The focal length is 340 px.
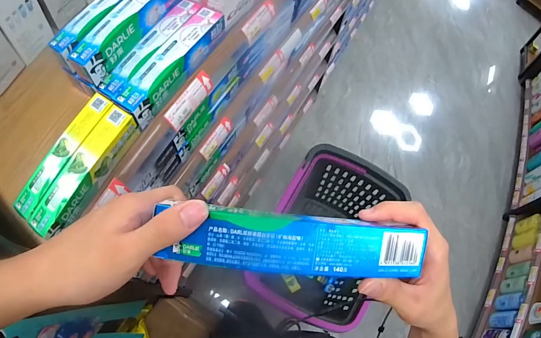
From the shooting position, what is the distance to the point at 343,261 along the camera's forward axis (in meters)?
0.23

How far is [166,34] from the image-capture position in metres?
0.43

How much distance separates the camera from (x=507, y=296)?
4.445 ft

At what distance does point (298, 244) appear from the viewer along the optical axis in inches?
8.93

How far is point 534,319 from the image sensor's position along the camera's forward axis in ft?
3.47

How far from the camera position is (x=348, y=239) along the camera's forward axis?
0.753 feet

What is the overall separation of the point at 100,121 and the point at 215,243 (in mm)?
249

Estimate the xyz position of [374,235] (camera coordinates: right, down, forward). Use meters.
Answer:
(0.074, 0.048, 0.232)

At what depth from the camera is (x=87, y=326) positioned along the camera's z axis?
1.792 feet

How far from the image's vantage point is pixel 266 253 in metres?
0.23

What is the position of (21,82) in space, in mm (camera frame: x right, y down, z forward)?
(-411, -135, 435)

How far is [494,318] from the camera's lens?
4.516ft

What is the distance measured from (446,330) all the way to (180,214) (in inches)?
10.49

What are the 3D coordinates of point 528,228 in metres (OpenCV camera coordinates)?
(1.387, 0.346, 1.422)
